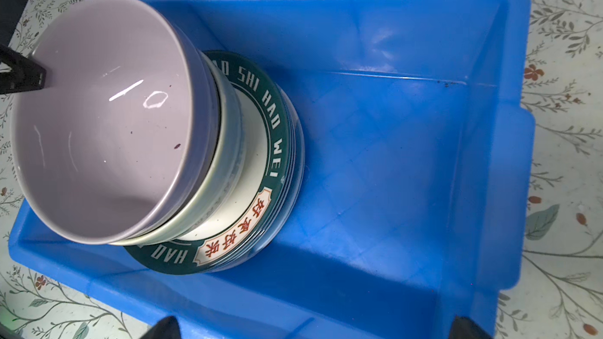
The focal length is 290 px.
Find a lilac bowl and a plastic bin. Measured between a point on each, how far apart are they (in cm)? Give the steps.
Lilac bowl: at (115, 134), depth ≈ 24.2 cm
Plastic bin: at (396, 64), depth ≈ 25.8 cm
Offset in the image plane ≈ 24.6 cm
Depth offset = 25.8 − 24.2 = 1.6 cm
Straight-line distance = √(offset in the image plane² + depth offset²) = √(24.6² + 1.6²) = 24.7 cm
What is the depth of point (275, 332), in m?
0.195
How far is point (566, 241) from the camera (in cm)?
21.4
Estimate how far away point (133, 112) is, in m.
0.240
